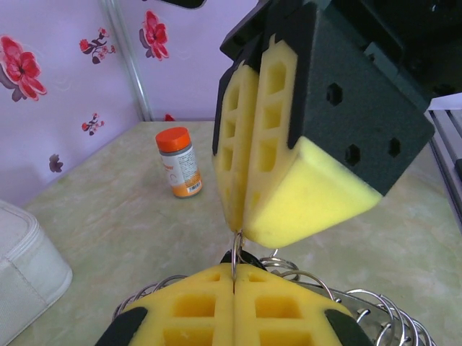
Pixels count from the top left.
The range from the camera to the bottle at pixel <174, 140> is 42.3 cm.
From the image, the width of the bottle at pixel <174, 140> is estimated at 5.0 cm.
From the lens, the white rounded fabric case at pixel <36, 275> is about 31.2 cm away.
